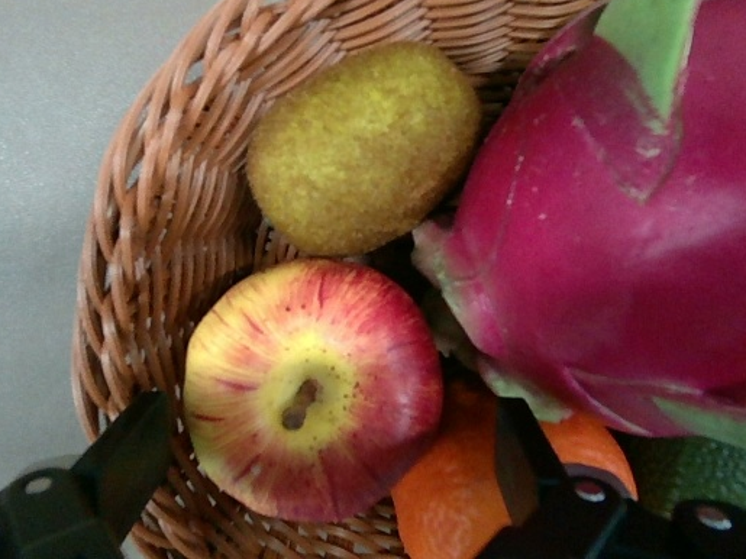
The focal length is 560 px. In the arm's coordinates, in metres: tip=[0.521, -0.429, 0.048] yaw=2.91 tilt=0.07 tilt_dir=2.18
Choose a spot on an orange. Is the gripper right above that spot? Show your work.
Orange: pixel (448, 501)
Where the gripper would land: (332, 429)
Offset right in the image: about 0.031 m
Offset up in the image: about -0.012 m
Image right, in the arm's axes = (cos(yaw), sin(yaw)) = (cos(2.91), sin(2.91)) = (-0.973, 0.230)
Image up, in the arm's axes = (-sin(yaw), cos(yaw)) = (-0.230, -0.973)
Move = offset right * image right + offset up * image up = 0.031 * (-0.973, 0.230) + (-0.012) * (-0.230, -0.973) = (-0.027, 0.019) m
Target = tip + move = (0.521, -0.429) + (-0.027, 0.019) = (0.494, -0.410) m
Distance to move = sqrt((-0.027)^2 + 0.019^2) = 0.033 m
Lined up (within 0.02 m)? 0.033 >= 0.02, so no
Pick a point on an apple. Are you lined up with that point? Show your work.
Apple: pixel (313, 388)
Where the gripper would land: (332, 429)
Offset right in the image: about -0.004 m
Offset up in the image: about 0.022 m
Image right, in the arm's axes = (cos(yaw), sin(yaw)) = (cos(2.91), sin(2.91)) = (-0.973, 0.230)
Image up, in the arm's axes = (-sin(yaw), cos(yaw)) = (-0.230, -0.973)
Move = offset right * image right + offset up * image up = -0.004 * (-0.973, 0.230) + 0.022 * (-0.230, -0.973) = (-0.001, -0.022) m
Target = tip + move = (0.521, -0.429) + (-0.001, -0.022) = (0.520, -0.451) m
Distance to move = sqrt((-0.001)^2 + (-0.022)^2) = 0.022 m
Lined up (within 0.02 m)? 0.022 >= 0.02, so no
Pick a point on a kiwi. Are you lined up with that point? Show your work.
Kiwi: pixel (358, 152)
Where the gripper would land: (332, 429)
Offset right in the image: about 0.008 m
Offset up in the image: about 0.081 m
Image right, in the arm's axes = (cos(yaw), sin(yaw)) = (cos(2.91), sin(2.91)) = (-0.973, 0.230)
Image up, in the arm's axes = (-sin(yaw), cos(yaw)) = (-0.230, -0.973)
Move = offset right * image right + offset up * image up = 0.008 * (-0.973, 0.230) + 0.081 * (-0.230, -0.973) = (-0.026, -0.077) m
Target = tip + move = (0.521, -0.429) + (-0.026, -0.077) = (0.495, -0.506) m
Distance to move = sqrt((-0.026)^2 + (-0.077)^2) = 0.081 m
Lined up (within 0.02 m)? 0.081 >= 0.02, so no
